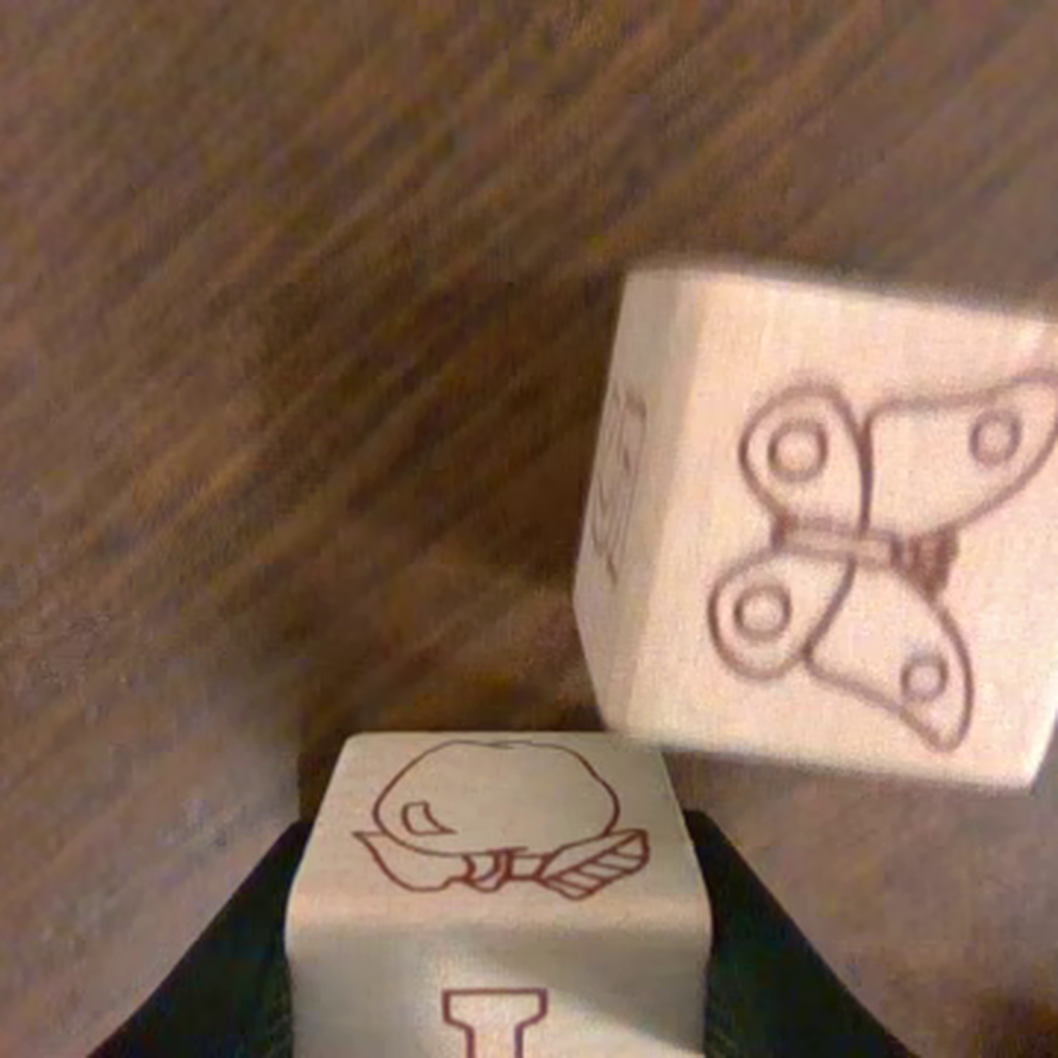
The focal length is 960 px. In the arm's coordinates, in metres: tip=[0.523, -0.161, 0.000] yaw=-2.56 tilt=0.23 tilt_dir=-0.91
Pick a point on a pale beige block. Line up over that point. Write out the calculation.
Pale beige block: at (495, 880)
Spot straight below the gripper: (502, 869)
Gap right in the image ≈ 0.000 m
Gap up in the image ≈ 0.013 m
Image right, in the arm's axes = (cos(yaw), sin(yaw)) = (cos(-2.56), sin(-2.56)) = (-0.836, -0.549)
Image up, in the arm's axes = (-sin(yaw), cos(yaw)) = (0.549, -0.836)
Move = gap right × image right + gap up × image up = 0.000 × (-0.836, -0.549) + 0.013 × (0.549, -0.836) = (0.007, -0.011) m
Goal = tip + move = (0.523, -0.161) + (0.007, -0.011) = (0.530, -0.172) m
Length of the move = √(0.007² + (-0.011)²) = 0.013 m
Already lined up (within 0.02 m)? 0.013 < 0.02, so yes
